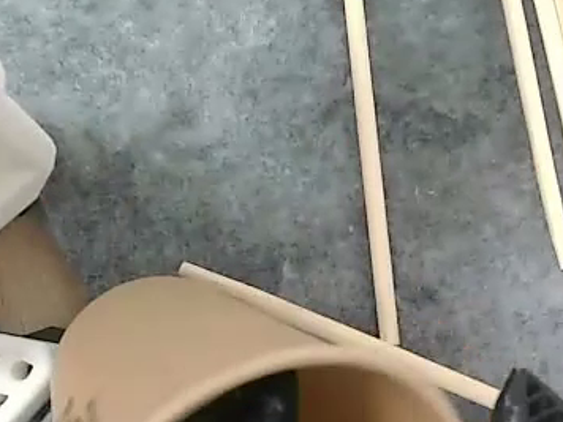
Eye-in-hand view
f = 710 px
| the spot at (195, 16) observed depth | 9 in |
| the spot at (549, 27) range from camera | 9 in |
| the spot at (24, 384) camera depth | 7 in |
